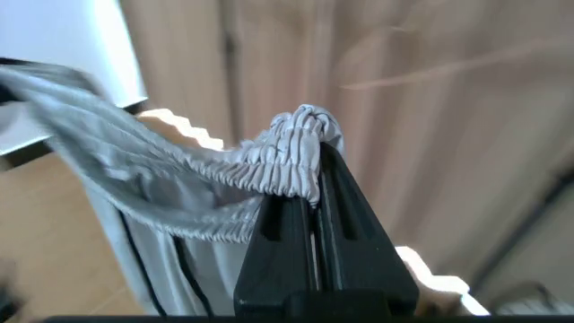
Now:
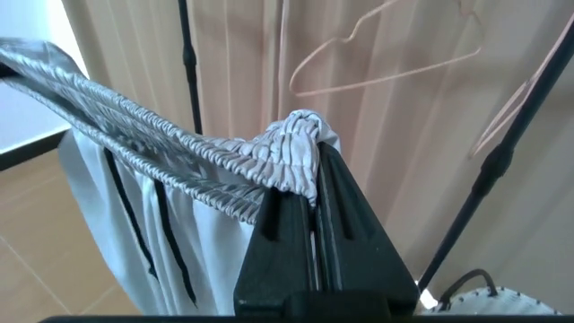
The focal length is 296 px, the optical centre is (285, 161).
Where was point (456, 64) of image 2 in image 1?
[526, 54]
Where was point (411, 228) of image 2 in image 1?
[454, 231]
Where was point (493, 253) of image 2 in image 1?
[550, 266]
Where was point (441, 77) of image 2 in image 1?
[505, 69]
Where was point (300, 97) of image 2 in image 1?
[344, 89]
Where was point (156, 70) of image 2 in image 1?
[196, 57]
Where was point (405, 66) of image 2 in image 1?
[463, 57]
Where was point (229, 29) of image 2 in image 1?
[270, 15]
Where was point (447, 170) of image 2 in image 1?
[502, 172]
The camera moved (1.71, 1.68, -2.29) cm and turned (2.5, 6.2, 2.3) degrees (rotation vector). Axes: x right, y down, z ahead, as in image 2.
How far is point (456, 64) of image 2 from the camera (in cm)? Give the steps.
Same point in image 1: (526, 54)
Lens distortion: small
Without the rotation = (526, 54) rotated by (-2.5, -6.2, -2.3) degrees = (470, 68)
Disparity in x = 470 - 456 = 14 px
Pixels from centre = 470 - 285 = 185 px
Depth = (focal length × move right - pixels from centre × move ahead) / disparity = (296 × 1.71 - 185 × (-2.29)) / 14 = (506.16 - (-423.65)) / 14 = 929.81 / 14 = 66.4 cm
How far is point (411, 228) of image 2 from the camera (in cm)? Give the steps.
Same point in image 1: (454, 231)
Lens distortion: small
Without the rotation = (454, 231) rotated by (-2.5, -6.2, -2.3) degrees = (418, 235)
Disparity in x = 418 - 411 = 7 px, too small to triangulate
Depth by eye ≈ 98.9 cm
